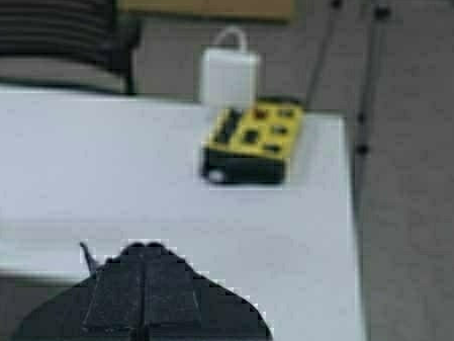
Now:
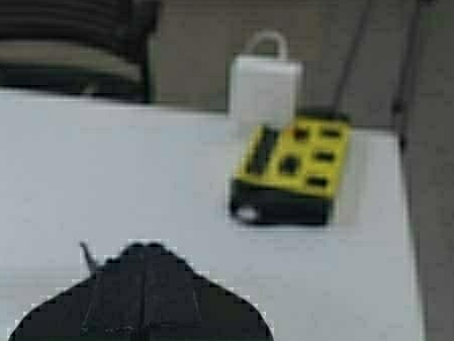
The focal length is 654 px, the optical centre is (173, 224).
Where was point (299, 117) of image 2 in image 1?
[259, 101]
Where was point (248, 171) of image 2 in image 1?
[215, 141]
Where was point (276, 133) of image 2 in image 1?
[241, 114]
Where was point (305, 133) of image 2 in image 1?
[265, 114]
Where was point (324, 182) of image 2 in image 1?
[278, 149]
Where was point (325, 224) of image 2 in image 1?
[280, 183]
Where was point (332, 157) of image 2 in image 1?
[285, 131]
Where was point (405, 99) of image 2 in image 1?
[368, 109]
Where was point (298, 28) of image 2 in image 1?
[274, 52]
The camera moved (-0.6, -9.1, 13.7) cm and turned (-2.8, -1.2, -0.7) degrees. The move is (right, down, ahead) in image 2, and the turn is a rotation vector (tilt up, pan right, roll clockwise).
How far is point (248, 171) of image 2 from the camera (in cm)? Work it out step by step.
Same point in image 1: (215, 141)
Lens distortion: small
With the camera's turn undone = (215, 141) rotated by (2.8, 1.2, 0.7) degrees = (230, 109)
Parallax in y = 109 - 171 = -62 px
Pixels from centre = 109 - 224 = -115 px
Depth = (focal length * move down - pixels from centre * move ahead) / parallax = (654 * (-9.1) - (-115) * 13.7) / (-62) = (-5951.4 - (-1575.5)) / (-62) = -4375.9 / (-62) = 70.6 cm
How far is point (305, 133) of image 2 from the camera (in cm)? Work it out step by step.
Same point in image 1: (265, 114)
Lens distortion: small
With the camera's turn undone = (265, 114) rotated by (2.8, 1.2, 0.7) degrees = (282, 82)
Parallax in y = 82 - 133 = -51 px
Pixels from centre = 82 - 224 = -142 px
Depth = (focal length * move down - pixels from centre * move ahead) / parallax = (654 * (-9.1) - (-142) * 13.7) / (-51) = (-5951.4 - (-1945.4)) / (-51) = -4006 / (-51) = 78.5 cm
